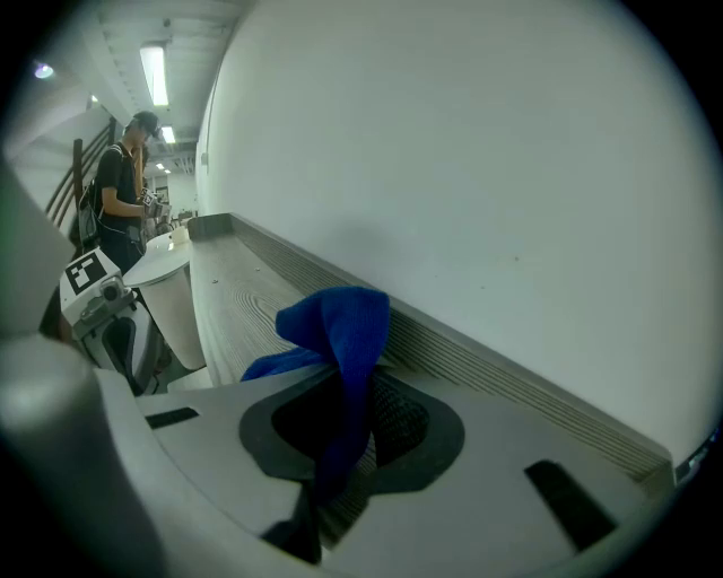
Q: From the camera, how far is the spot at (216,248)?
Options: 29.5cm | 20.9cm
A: 29.5cm
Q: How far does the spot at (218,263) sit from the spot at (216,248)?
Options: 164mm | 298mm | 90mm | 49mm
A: 90mm
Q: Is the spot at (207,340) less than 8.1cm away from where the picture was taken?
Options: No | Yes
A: No
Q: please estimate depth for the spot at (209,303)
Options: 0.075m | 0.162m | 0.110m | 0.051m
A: 0.162m
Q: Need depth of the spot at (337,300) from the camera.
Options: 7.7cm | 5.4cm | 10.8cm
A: 10.8cm
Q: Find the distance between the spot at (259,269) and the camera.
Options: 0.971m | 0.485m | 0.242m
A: 0.242m
